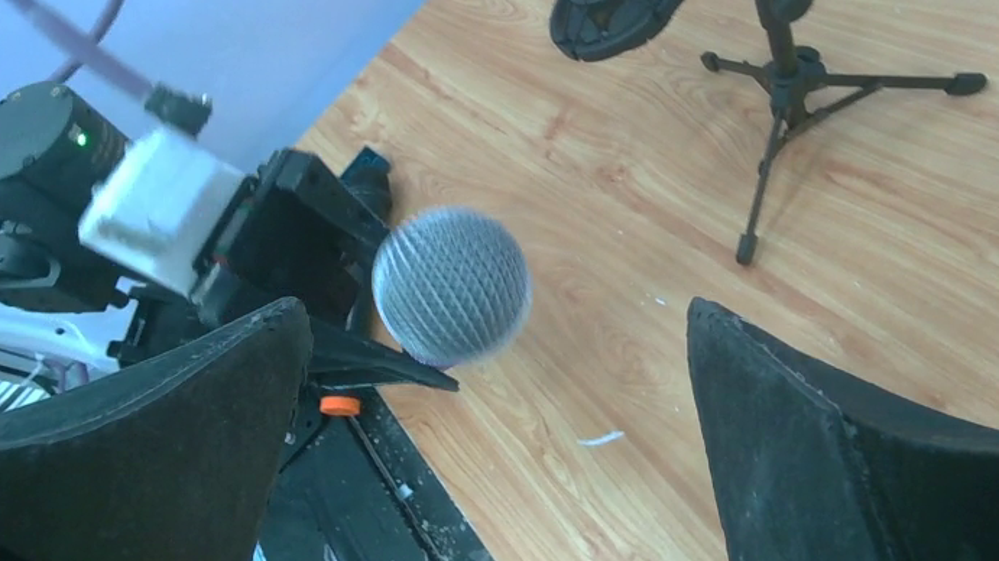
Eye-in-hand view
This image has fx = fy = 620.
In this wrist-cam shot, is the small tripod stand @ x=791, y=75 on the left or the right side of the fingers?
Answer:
right
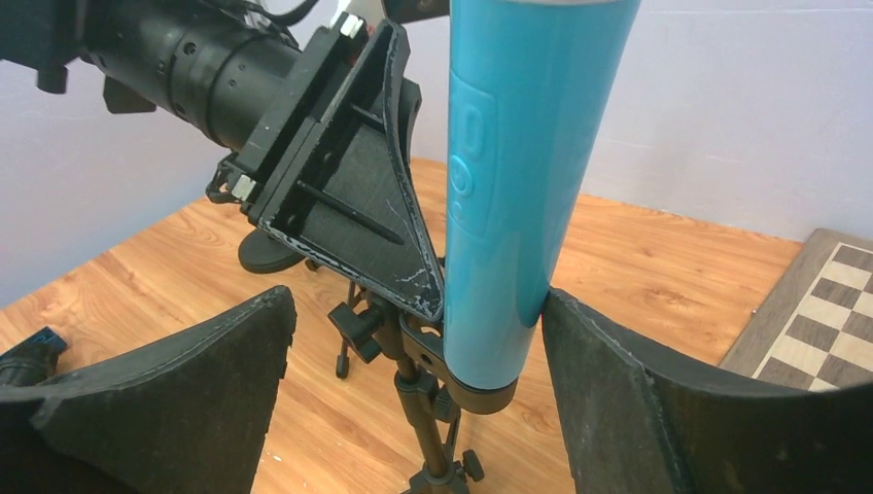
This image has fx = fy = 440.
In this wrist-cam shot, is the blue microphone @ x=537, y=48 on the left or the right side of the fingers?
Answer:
right
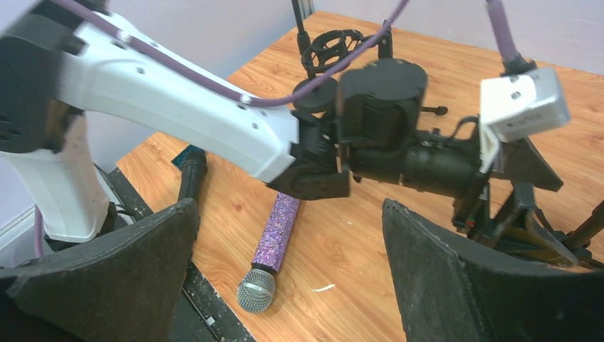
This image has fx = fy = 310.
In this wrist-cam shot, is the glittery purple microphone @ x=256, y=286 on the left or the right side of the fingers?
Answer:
left
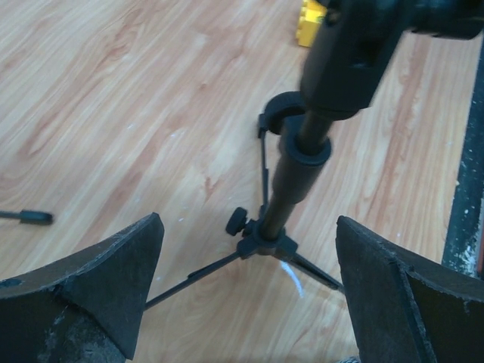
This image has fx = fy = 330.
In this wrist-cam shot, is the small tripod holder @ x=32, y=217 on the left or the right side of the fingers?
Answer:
left
